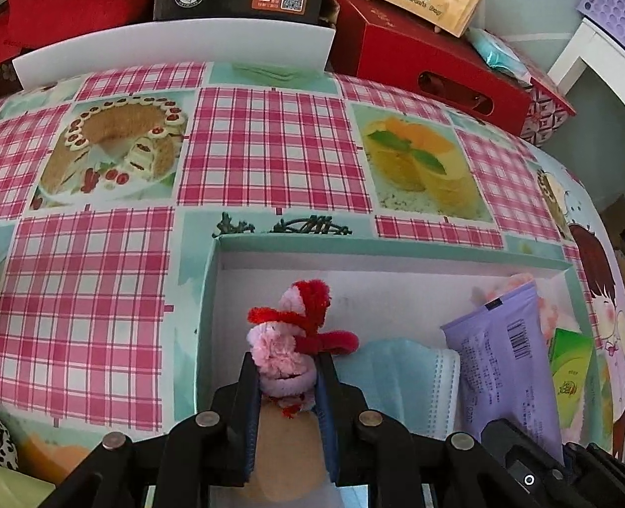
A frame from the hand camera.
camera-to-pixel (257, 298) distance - 0.15m
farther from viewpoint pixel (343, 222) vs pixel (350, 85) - pixel (350, 85)
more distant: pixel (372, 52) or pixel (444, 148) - pixel (372, 52)
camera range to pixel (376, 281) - 0.17m
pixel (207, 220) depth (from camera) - 0.17m
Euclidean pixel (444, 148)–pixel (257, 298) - 0.23m
